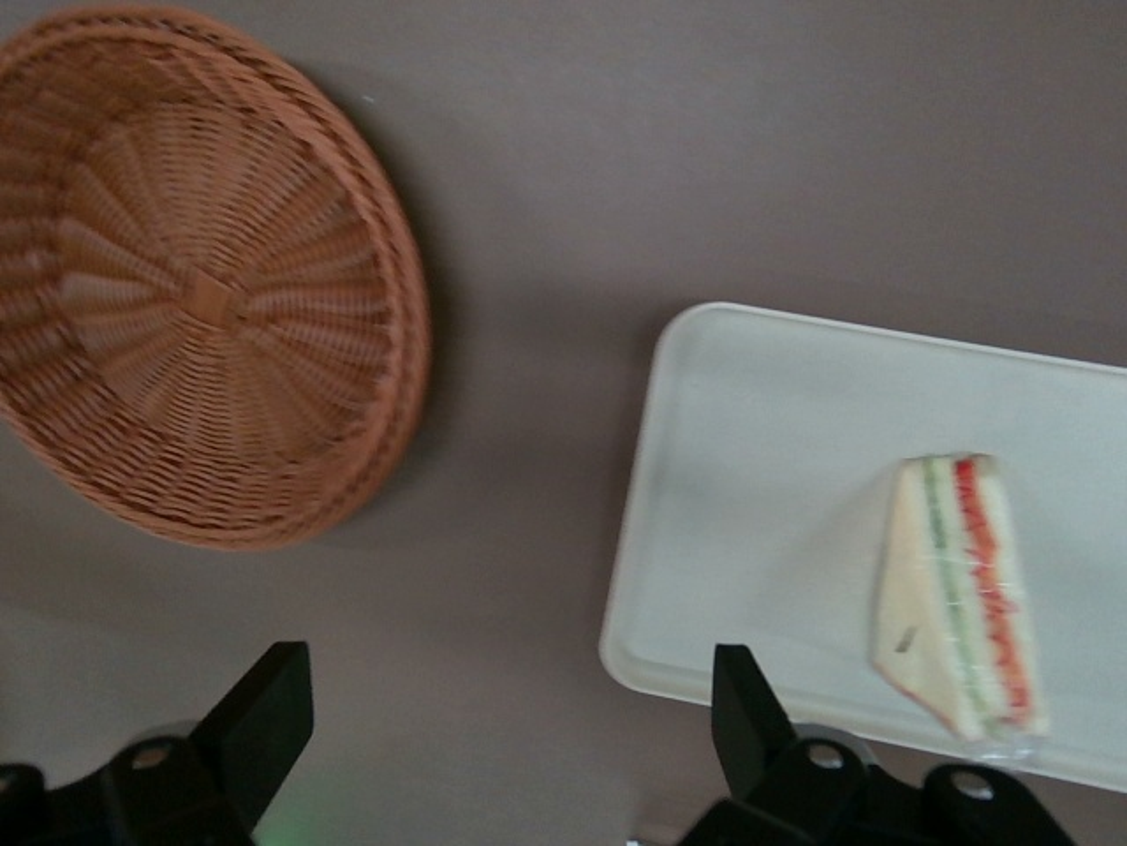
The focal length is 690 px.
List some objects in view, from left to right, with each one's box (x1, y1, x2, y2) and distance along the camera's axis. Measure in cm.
- brown wicker basket: [0, 7, 430, 548]; 41.2 cm
- white tray: [600, 303, 1127, 791]; 40.1 cm

